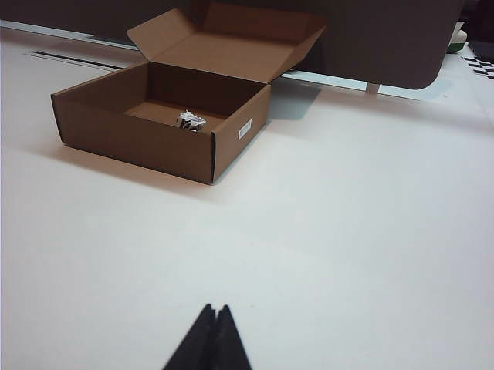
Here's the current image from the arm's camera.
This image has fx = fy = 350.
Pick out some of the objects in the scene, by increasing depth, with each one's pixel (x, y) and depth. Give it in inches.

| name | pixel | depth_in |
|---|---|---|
| brown cardboard box | [201, 93] | 21.1 |
| dark gray divider panel | [401, 43] | 24.5 |
| white green object | [458, 41] | 40.1 |

